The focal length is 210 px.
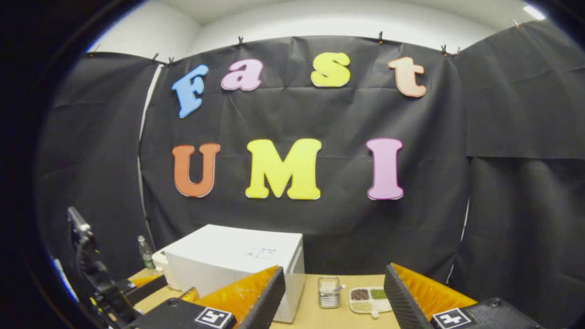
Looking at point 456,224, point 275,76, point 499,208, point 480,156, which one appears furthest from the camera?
point 275,76

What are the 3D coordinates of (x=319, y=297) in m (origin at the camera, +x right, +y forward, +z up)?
(0.071, 0.535, -0.508)

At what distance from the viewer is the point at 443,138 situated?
72.8 centimetres

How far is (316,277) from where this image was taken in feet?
2.38

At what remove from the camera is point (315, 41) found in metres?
0.93

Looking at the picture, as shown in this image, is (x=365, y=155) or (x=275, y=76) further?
(x=275, y=76)

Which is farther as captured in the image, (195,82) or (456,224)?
(195,82)

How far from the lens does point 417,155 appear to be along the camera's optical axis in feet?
2.53

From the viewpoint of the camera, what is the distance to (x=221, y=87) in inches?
39.24

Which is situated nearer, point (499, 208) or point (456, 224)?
point (499, 208)

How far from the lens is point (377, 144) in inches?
32.50

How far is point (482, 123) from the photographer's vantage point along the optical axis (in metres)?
0.56

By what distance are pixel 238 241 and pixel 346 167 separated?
568mm

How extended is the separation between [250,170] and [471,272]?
1218mm

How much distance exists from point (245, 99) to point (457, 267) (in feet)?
4.86

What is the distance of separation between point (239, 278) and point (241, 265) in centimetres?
4.3

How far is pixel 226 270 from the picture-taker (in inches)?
17.42

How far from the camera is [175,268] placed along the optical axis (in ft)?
1.63

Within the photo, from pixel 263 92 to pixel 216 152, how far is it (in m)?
0.41

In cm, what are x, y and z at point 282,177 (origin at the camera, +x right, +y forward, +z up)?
(-4.7, 94.5, -7.0)

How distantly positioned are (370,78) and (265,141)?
0.63m

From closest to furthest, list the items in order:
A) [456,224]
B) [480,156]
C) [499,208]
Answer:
[499,208], [480,156], [456,224]

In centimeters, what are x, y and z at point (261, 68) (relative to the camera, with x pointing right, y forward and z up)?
(-19.4, 97.8, 59.6)
